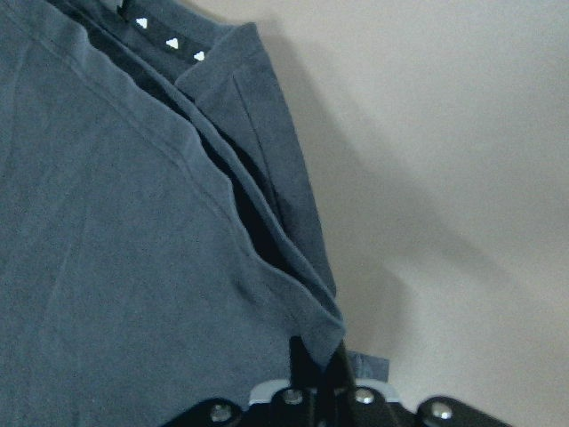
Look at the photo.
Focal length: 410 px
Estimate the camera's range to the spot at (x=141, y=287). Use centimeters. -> 20.6
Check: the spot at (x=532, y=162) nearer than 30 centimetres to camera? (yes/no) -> yes
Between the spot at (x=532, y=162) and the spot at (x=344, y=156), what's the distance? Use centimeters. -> 8.9
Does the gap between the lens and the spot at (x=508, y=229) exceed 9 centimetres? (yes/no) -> yes
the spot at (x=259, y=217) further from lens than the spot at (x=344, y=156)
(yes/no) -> no
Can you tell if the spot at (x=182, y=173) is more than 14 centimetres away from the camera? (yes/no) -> yes
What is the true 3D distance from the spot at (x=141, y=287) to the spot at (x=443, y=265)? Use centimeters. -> 15.1
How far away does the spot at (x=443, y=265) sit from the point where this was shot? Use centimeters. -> 20.4
